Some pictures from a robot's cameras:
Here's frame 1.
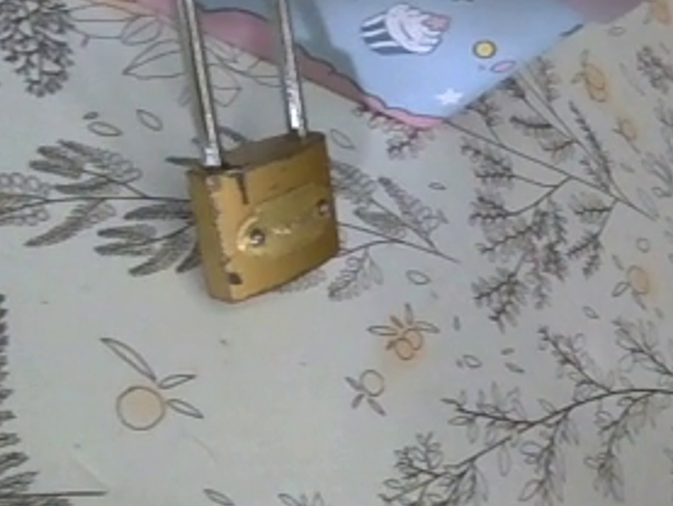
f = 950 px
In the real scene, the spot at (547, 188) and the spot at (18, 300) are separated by 5.9 in, point to point.
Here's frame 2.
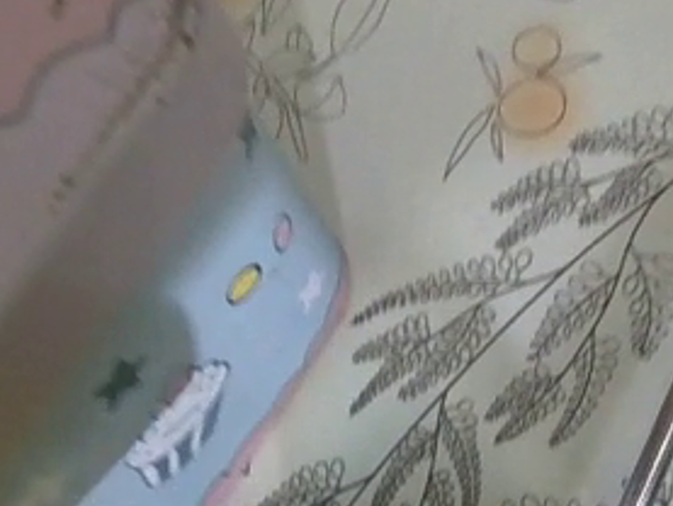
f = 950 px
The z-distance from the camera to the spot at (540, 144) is 6.0 in.
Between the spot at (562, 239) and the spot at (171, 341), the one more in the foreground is the spot at (171, 341).
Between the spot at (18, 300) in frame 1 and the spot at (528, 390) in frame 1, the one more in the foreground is the spot at (18, 300) in frame 1.
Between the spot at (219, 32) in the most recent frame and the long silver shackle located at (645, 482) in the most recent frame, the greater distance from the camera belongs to the long silver shackle located at (645, 482) in the most recent frame.
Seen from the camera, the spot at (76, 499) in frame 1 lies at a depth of 6.4 in.
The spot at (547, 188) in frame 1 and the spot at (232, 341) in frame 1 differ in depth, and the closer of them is the spot at (232, 341) in frame 1.
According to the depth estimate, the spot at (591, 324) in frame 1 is 10.0 in from the camera.
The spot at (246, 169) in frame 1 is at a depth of 7.0 in.
